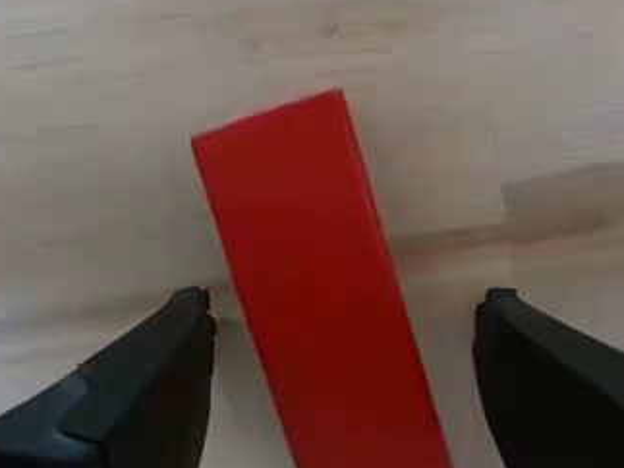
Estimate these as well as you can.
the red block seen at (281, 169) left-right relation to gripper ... left
